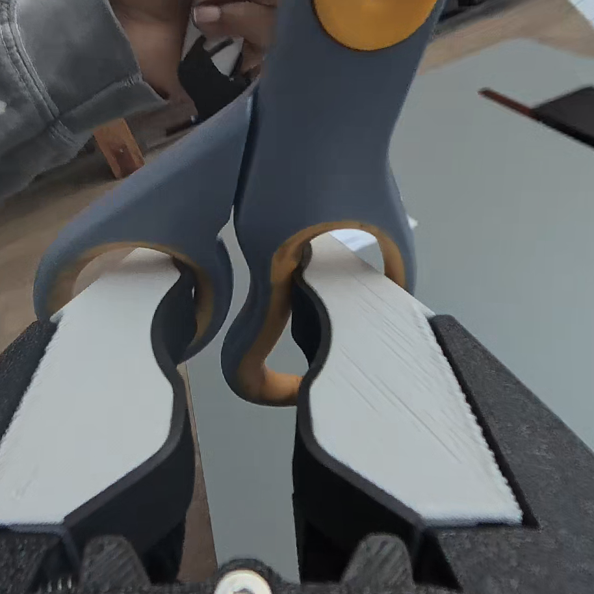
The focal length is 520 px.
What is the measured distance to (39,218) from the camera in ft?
9.270

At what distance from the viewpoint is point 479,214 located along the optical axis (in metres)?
0.667

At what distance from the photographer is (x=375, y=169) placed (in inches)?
3.86

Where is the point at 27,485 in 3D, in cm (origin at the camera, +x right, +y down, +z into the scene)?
(-3.5, 2.4, 6.5)

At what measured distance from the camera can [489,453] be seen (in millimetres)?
75

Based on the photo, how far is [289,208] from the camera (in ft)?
0.331

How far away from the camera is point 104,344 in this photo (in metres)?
0.087

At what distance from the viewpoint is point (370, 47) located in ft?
0.266

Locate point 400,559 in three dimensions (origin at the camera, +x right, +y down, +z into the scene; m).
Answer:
(0.011, 0.029, 0.062)

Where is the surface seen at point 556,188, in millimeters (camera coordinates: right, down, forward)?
(312, -138, 666)

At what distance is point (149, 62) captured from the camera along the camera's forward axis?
243mm

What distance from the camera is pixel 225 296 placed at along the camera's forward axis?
0.114 metres
